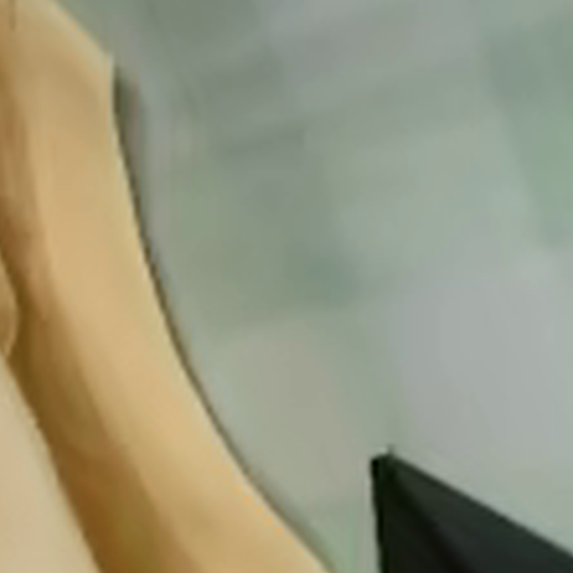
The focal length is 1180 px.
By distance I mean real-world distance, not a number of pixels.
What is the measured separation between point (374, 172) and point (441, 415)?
5.3 cm

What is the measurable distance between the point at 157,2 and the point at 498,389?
0.11 meters

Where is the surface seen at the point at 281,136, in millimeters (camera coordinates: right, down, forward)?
(-1, -32, 257)

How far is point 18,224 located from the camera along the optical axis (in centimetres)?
28.9

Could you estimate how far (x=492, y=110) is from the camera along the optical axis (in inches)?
9.34

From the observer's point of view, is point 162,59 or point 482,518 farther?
point 162,59

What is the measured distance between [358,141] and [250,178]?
2.7cm

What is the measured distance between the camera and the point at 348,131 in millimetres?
251

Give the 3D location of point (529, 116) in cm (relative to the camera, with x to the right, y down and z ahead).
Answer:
(4.6, -3.3, 23.4)

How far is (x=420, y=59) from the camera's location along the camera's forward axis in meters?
0.24

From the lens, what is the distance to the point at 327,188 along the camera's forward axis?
0.26m

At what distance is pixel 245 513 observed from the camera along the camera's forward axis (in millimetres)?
278

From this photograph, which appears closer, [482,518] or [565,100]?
[482,518]

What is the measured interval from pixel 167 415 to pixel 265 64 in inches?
3.41

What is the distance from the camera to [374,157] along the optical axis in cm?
24.9

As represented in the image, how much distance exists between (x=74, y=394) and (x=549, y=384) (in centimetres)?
11.5

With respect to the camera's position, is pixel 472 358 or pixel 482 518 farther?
pixel 472 358

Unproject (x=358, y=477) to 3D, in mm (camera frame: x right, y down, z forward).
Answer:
(16, 42, 265)

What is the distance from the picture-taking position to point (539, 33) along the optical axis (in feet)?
0.76

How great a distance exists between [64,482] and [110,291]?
5.1 centimetres

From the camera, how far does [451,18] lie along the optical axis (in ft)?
0.78
